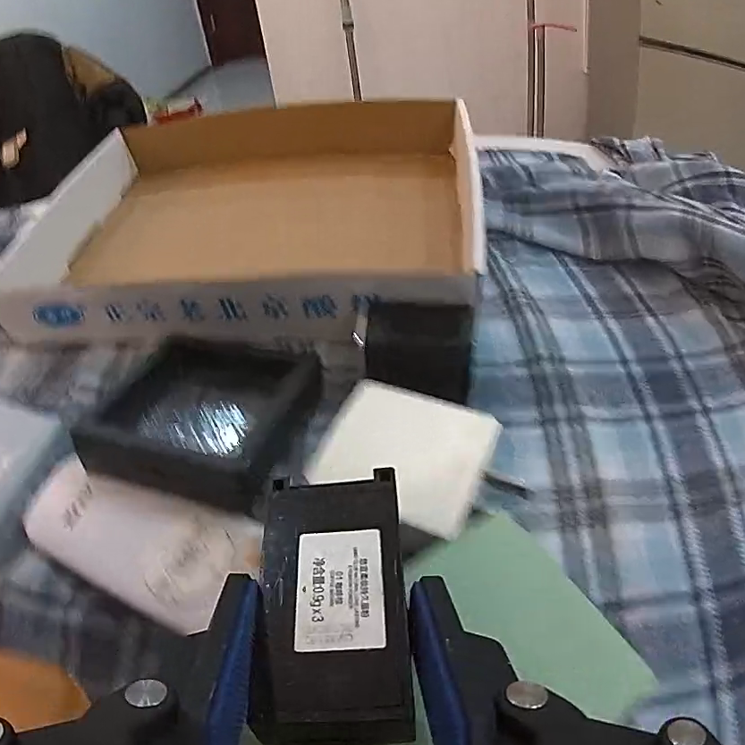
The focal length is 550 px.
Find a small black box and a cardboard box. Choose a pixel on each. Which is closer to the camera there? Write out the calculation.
Small black box: pixel (332, 644), depth: about 10.3 cm
Cardboard box: pixel (252, 224), depth: about 29.1 cm
Compare the depths: 10.3 < 29.1
Answer: small black box
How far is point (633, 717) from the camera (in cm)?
12.3
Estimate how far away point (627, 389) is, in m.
0.194
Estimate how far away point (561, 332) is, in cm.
21.8
